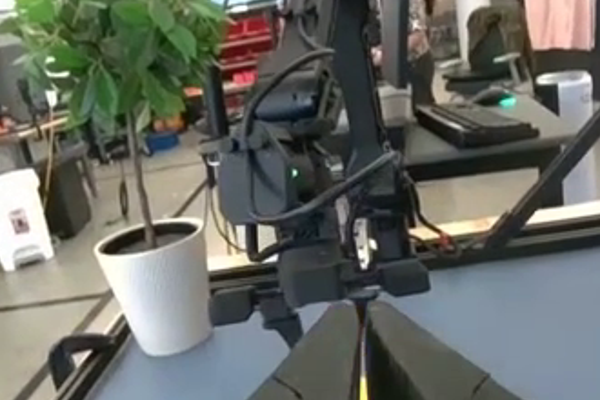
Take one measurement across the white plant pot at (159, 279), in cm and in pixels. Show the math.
True span ~ 10.6 cm
Edges: (115, 294), (207, 281)
Span in the image = sqrt((207 - 115)**2 + (294 - 281)**2) = 93 px
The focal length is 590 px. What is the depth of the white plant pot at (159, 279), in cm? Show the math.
Distance from the camera = focal length * true span / span in the image = 590 * 10.6 / 93 = 67.2 cm
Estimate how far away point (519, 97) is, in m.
1.543
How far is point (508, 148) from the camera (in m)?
1.145
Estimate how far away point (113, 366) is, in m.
0.700
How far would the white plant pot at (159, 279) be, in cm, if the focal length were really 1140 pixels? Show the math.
Distance from the camera = focal length * true span / span in the image = 1140 * 10.6 / 93 = 129.9 cm
